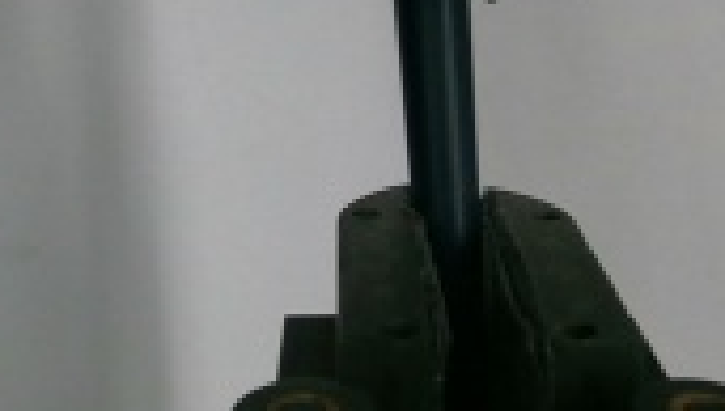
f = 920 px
The spot at pixel <421, 27> to the spot at pixel <116, 353>, how far? I need it in centimetres. Just the number. 10.7
The spot at pixel <574, 324> and the spot at pixel <116, 353>: which is further from the camera? spot at pixel <116, 353>
How far is the spot at pixel <260, 230> from me, looking through this camera? I need it in centimetres. Just the number. 18.3
What distance separates the spot at pixel <421, 27> from the camera? I need it in centimetres. Just the number. 8.1
Range to the spot at pixel <27, 163>? I need it in centimetres. Just the number. 16.9
Determine whether the spot at pixel <205, 273> is located at a distance greater than 9 cm from the camera. yes
How far back from the lens is the spot at pixel <311, 205>? I need it in centimetres. Just the number. 18.8
